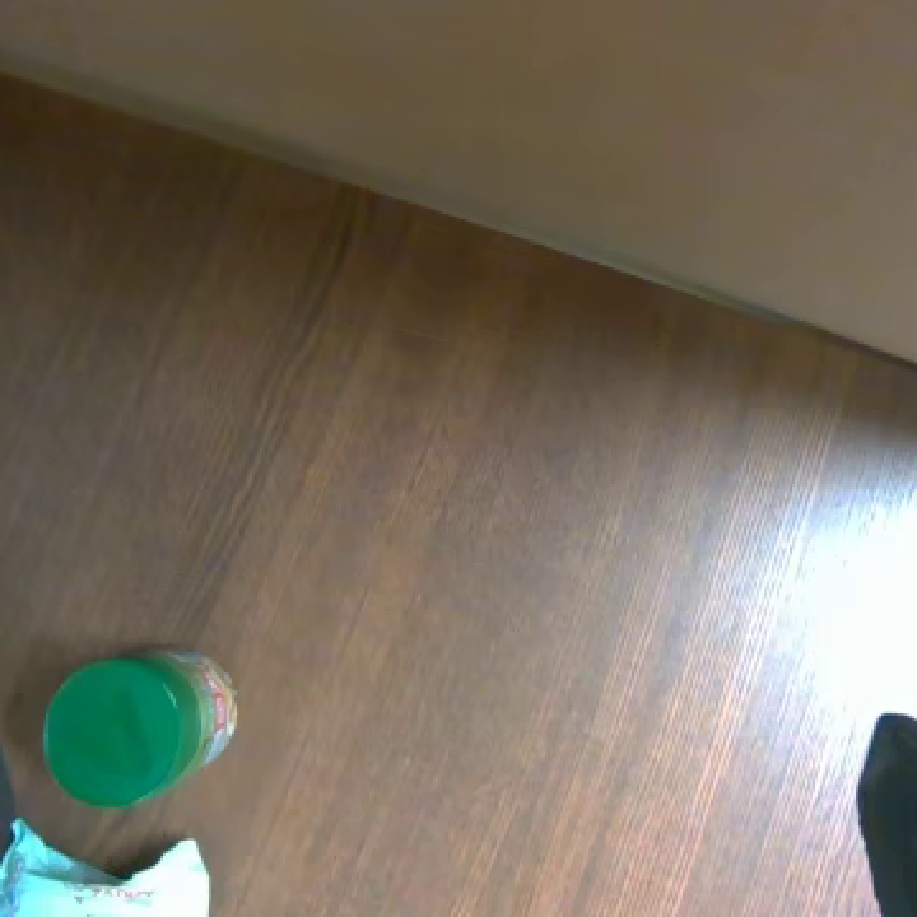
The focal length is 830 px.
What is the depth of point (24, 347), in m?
0.50
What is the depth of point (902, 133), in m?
0.30
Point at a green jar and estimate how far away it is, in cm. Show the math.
Position in the image: (146, 709)
Opposite edges: (107, 661), (168, 785)
Size in the image = √((168 - 107)² + (785 - 661)²) = 138 px
True size ≈ 6.2 cm
Depth = focal length · true size / size in the image = 830 · 6.2 / 138 = 37.3 cm
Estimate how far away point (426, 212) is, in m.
0.49
